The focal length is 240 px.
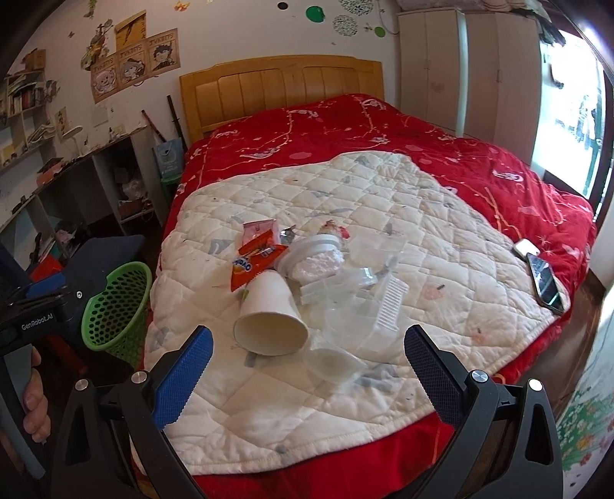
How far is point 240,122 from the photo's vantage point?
143.4 cm

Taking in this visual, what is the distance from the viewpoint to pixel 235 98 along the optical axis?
144.8 cm

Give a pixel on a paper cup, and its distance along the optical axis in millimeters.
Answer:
(271, 315), 213 millimeters

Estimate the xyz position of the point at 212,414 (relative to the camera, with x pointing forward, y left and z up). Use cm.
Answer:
(19.0, 9.6, -15.5)

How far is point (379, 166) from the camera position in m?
0.705

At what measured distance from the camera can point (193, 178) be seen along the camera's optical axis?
3.072 feet

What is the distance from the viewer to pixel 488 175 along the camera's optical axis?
0.737 m

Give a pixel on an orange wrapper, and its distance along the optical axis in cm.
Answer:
(255,257), 28.2 cm

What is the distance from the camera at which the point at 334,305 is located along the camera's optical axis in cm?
29.7

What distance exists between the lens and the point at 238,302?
30.2 cm

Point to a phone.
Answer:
[547,284]

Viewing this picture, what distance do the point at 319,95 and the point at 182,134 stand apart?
3.893 ft

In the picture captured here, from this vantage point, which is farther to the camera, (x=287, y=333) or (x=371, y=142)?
(x=371, y=142)

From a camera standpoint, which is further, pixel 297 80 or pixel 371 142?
pixel 297 80

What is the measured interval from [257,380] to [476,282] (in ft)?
1.070

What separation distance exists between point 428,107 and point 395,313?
2294mm

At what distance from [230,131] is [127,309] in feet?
4.281

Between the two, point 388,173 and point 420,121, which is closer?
point 388,173

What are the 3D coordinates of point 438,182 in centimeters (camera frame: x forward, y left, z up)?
(63.2, -41.5, 24.7)

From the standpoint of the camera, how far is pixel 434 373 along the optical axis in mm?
75
